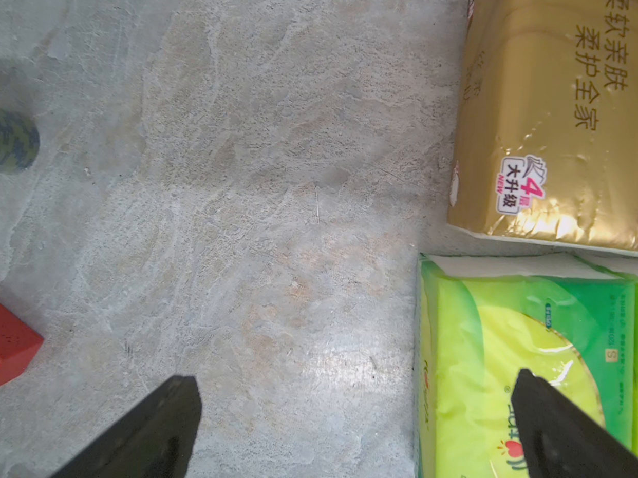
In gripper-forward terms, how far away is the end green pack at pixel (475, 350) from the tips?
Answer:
It's 1.9 inches.
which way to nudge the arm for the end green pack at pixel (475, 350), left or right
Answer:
Right, as far as I can tell.
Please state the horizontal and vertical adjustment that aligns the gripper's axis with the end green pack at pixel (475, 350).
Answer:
It's 2.1 inches to the right and 1.8 inches down.
